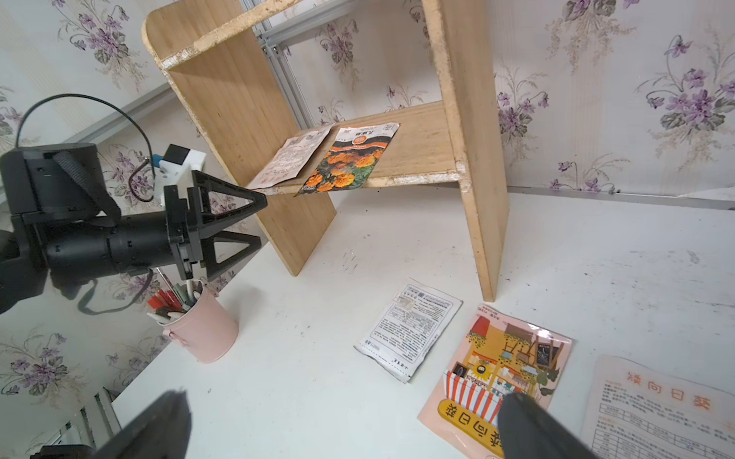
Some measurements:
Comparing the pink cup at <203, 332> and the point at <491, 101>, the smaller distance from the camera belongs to the point at <491, 101>.
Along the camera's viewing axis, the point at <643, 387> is 36.7 cm out.
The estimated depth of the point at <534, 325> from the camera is 44.7 cm.
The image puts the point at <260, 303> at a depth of 65.8 cm.
